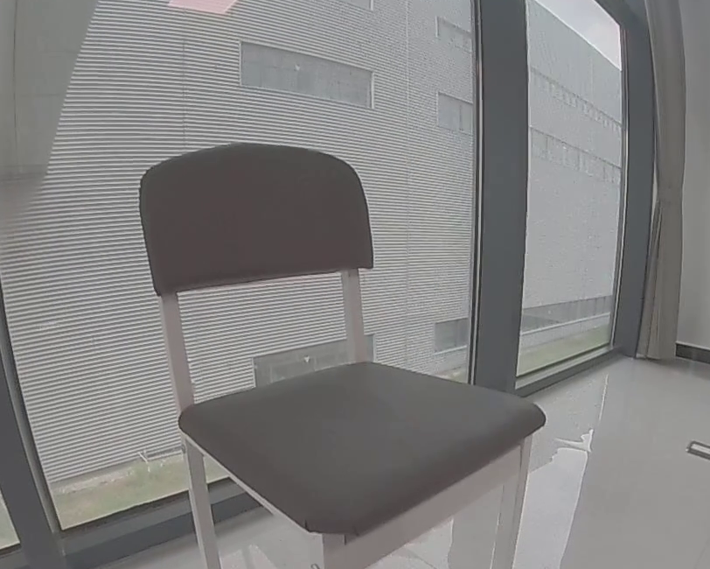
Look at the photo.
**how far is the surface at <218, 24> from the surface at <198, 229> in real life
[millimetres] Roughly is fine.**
675 mm.

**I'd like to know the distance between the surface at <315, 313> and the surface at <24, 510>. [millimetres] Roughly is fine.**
821 mm.

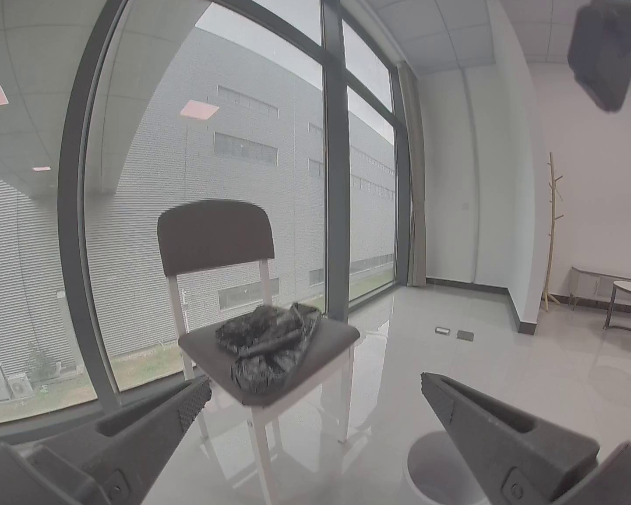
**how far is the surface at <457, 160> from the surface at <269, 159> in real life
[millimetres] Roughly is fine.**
2491 mm.

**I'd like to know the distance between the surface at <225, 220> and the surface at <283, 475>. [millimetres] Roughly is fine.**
801 mm.

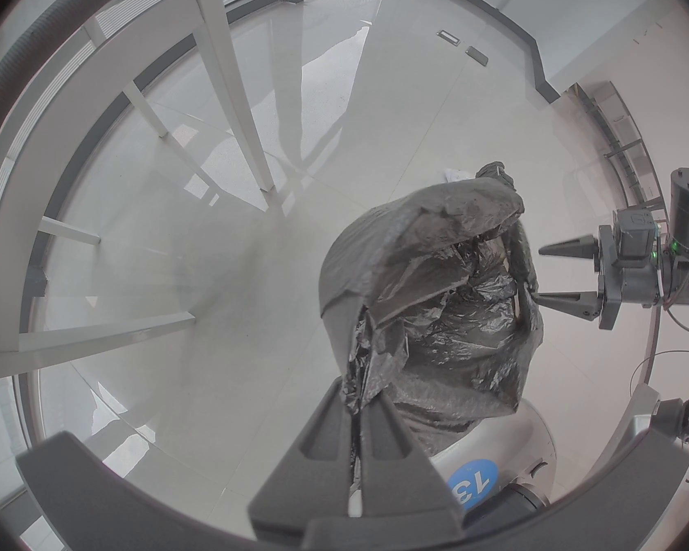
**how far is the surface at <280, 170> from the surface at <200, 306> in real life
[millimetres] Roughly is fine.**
339 mm.

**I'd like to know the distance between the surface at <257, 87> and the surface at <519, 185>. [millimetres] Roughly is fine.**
869 mm.

